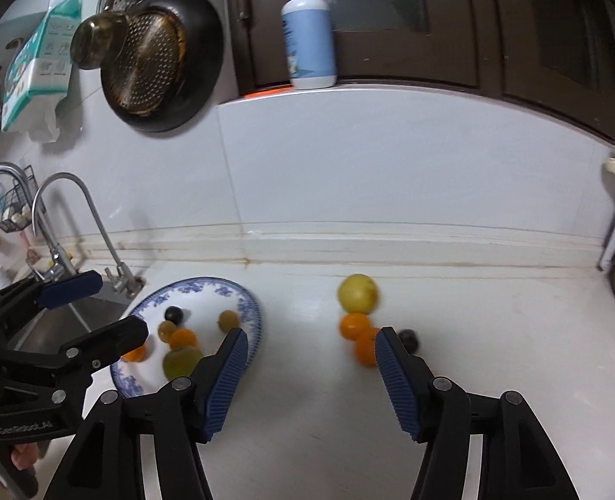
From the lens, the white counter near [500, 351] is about 23 centimetres away.
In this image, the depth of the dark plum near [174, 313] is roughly 31 centimetres.
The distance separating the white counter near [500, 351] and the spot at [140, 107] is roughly 55 centimetres.
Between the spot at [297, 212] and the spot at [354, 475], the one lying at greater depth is the spot at [297, 212].
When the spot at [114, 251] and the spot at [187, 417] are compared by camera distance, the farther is the spot at [114, 251].
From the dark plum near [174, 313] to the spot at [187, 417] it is 28 centimetres.
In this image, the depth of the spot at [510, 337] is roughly 24 centimetres.
